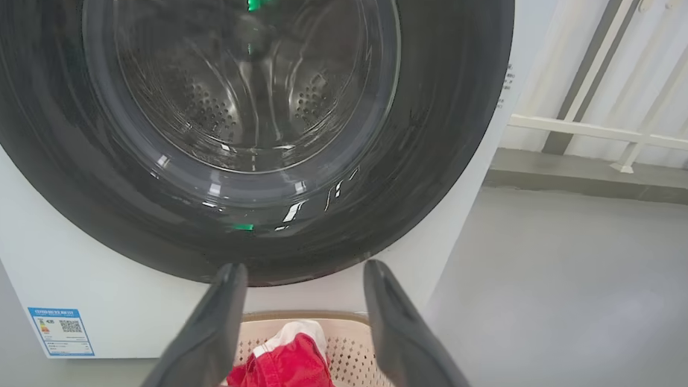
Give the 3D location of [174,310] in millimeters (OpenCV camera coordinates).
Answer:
(-247, 171, 494)

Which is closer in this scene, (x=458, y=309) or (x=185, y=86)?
(x=185, y=86)

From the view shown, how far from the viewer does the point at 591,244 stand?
1231 millimetres

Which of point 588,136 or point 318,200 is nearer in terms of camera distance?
point 318,200

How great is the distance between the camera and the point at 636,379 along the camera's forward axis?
738 millimetres

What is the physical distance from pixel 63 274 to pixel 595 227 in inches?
60.86

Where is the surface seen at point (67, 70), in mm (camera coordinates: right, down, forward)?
(-258, -117, 326)

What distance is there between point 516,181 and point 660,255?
0.518 metres

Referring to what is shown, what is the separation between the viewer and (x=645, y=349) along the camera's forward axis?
824 millimetres

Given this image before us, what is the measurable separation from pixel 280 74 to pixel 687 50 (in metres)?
1.863

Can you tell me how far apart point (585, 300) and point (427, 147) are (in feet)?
2.704

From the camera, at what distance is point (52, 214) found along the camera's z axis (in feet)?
1.276

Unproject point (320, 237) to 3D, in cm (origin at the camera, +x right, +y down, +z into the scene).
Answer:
(-2.6, 5.3, 43.0)

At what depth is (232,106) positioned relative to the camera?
1.391ft

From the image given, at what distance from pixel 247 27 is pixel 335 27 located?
0.089 m

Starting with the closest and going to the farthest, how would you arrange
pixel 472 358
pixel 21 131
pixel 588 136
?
pixel 21 131 → pixel 472 358 → pixel 588 136

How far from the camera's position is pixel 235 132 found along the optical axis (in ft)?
1.433

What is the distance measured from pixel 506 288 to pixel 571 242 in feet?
1.383

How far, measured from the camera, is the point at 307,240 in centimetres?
42.9

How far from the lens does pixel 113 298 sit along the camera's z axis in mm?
462

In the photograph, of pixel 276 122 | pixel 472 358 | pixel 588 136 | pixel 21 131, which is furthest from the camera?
pixel 588 136

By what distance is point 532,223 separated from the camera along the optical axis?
1.285 m
